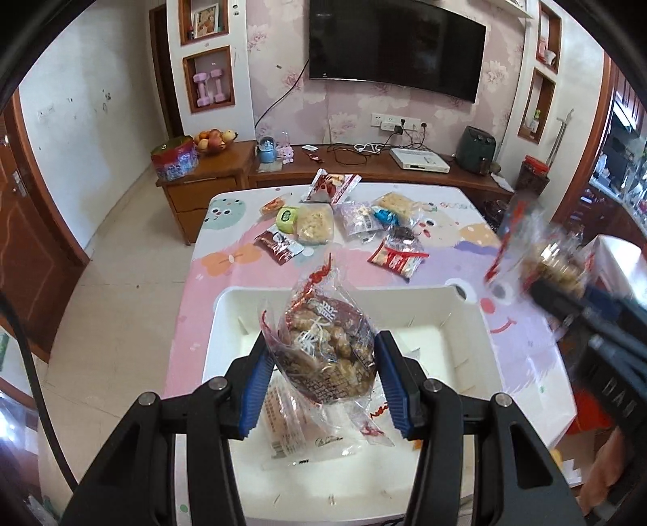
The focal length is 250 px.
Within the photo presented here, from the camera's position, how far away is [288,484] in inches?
8.06

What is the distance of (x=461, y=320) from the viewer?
0.953ft

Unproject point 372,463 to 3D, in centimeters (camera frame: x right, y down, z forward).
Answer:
(5.8, 21.7, 22.2)

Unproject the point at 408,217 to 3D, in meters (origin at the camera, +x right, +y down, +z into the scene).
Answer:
(0.168, -0.110, 0.459)

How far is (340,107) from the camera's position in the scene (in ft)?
4.152

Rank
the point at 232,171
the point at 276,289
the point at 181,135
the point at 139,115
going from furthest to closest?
the point at 181,135 > the point at 139,115 > the point at 232,171 > the point at 276,289

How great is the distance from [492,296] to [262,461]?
1.440 ft

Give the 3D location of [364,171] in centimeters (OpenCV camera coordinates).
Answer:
(22.3, -54.6, 123.1)

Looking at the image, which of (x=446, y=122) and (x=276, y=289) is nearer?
(x=276, y=289)

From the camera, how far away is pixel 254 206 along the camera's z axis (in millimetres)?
523

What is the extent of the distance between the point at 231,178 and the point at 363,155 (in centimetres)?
78.1

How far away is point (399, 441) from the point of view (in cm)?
23.7

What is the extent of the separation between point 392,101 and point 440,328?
4.835 ft

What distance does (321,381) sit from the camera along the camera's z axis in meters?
0.094

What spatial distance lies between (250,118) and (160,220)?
3.347ft

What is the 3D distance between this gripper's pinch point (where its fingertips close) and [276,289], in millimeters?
158

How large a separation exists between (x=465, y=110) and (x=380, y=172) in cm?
88.0

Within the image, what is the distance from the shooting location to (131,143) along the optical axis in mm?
1691

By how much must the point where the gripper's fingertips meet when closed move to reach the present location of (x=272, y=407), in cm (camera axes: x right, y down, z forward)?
(-5.1, 10.4, 9.9)

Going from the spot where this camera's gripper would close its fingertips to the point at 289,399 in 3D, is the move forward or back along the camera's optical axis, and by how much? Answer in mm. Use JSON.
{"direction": "forward", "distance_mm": 105}

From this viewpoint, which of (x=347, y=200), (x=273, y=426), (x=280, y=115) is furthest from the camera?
(x=280, y=115)

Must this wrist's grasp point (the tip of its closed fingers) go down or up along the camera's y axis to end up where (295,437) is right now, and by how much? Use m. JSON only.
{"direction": "down", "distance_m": 0.131}

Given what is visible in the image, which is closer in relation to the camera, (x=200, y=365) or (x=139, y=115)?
(x=200, y=365)

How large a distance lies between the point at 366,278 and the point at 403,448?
0.261m

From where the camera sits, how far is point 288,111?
126.5cm

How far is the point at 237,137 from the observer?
4.151 feet

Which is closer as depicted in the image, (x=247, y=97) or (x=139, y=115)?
(x=247, y=97)
